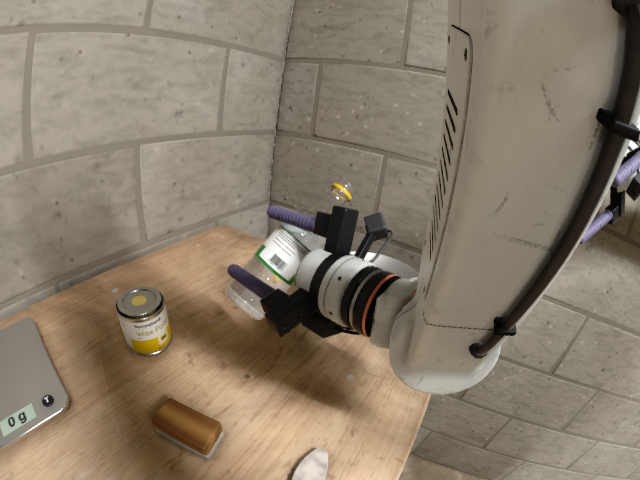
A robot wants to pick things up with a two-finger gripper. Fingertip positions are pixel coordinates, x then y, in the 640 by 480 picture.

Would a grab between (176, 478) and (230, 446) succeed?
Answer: No

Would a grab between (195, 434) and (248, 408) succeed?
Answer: No

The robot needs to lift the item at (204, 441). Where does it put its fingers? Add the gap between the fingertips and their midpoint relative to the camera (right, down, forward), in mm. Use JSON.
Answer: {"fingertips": [[175, 453], [203, 412]], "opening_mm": 63, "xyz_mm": [-143, 212, 251]}

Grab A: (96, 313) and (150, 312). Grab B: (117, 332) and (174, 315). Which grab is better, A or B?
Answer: B

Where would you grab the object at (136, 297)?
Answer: [[114, 325], [172, 310]]

